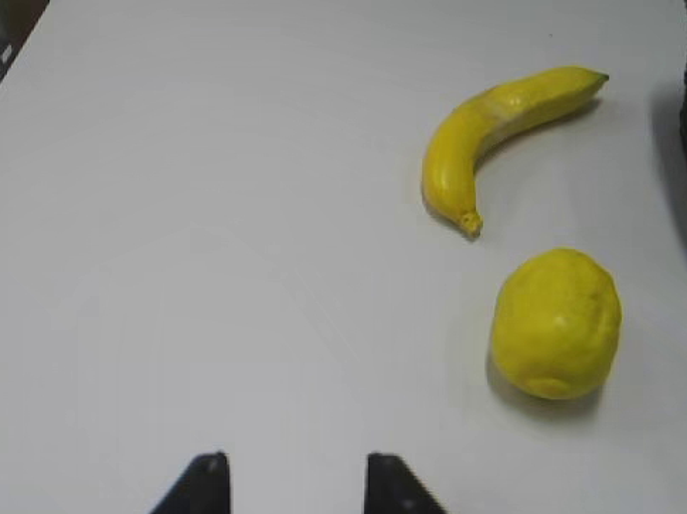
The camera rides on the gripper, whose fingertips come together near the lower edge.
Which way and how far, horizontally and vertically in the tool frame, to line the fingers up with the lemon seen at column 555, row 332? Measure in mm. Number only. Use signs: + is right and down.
[+134, +57]

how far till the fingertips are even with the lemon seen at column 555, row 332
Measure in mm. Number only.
228

